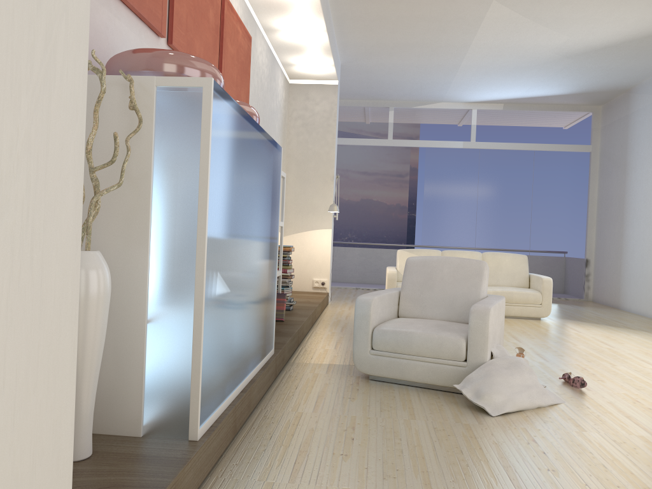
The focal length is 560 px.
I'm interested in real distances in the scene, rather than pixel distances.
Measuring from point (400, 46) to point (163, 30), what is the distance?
4.94 metres

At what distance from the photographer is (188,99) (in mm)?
2167

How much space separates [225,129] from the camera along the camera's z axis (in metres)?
2.37

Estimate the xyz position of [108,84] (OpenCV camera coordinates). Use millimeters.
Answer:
(-841, -620, 2185)

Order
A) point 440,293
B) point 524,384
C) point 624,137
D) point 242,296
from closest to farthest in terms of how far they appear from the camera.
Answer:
point 242,296, point 524,384, point 440,293, point 624,137

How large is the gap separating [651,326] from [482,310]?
4959mm

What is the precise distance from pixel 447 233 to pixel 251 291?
8.07 meters

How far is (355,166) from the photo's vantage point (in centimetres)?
1645

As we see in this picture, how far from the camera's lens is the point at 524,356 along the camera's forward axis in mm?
4517

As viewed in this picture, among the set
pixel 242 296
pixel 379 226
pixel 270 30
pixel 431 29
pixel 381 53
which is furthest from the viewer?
pixel 379 226

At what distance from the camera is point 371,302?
388cm

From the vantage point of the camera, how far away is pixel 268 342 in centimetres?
361

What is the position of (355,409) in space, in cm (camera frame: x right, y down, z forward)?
(17, 94, 320)

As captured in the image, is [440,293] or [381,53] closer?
[440,293]

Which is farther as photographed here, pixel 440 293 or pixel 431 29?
pixel 431 29

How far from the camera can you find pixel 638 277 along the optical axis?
8.60 metres

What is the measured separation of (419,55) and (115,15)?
5.89 metres

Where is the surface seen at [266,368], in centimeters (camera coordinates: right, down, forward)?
(-36, 75, 341)

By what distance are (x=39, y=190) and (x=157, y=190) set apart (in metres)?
1.16

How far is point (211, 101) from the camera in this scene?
2154mm

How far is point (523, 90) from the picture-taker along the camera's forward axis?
31.1 ft

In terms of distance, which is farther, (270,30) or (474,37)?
(474,37)

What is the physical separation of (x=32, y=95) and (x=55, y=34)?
14 centimetres
